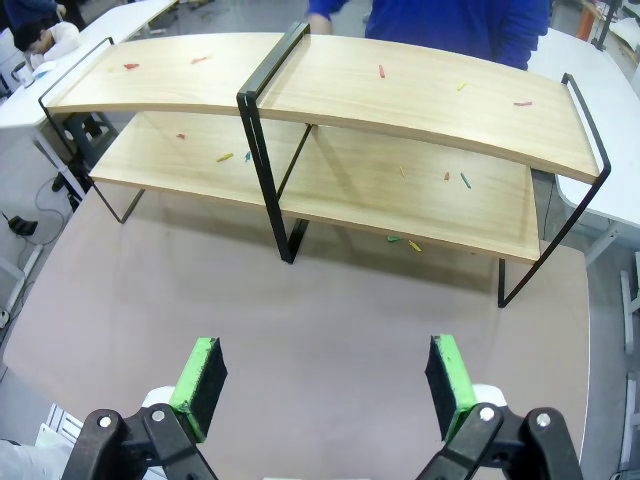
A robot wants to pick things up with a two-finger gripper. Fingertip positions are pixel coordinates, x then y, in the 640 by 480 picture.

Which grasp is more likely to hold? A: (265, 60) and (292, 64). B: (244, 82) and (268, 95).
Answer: A

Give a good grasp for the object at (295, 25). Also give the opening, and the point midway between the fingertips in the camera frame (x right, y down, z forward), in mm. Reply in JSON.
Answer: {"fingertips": [[262, 53], [306, 55]], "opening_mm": 63, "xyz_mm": [-48, -255, 431]}

